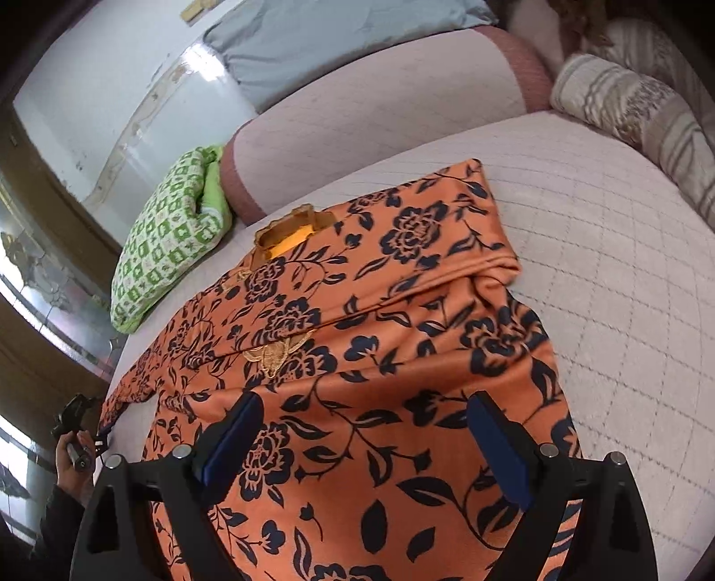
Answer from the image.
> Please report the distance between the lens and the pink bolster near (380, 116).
422 mm
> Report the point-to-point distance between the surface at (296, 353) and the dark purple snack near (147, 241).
I can't spot any dark purple snack.
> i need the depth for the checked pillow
505 mm
